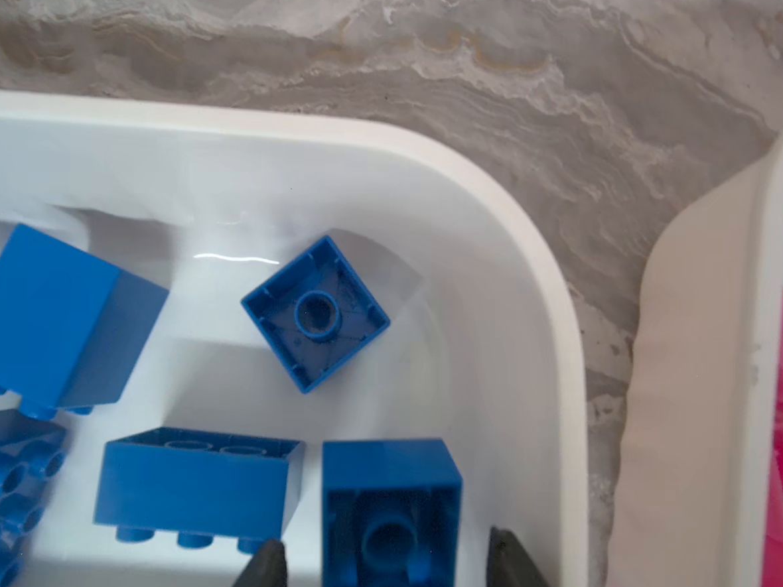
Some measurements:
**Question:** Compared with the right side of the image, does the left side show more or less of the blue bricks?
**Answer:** more

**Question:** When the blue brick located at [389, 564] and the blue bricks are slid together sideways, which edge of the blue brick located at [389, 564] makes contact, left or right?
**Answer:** left

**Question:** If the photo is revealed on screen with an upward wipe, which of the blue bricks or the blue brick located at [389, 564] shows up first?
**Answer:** the blue brick

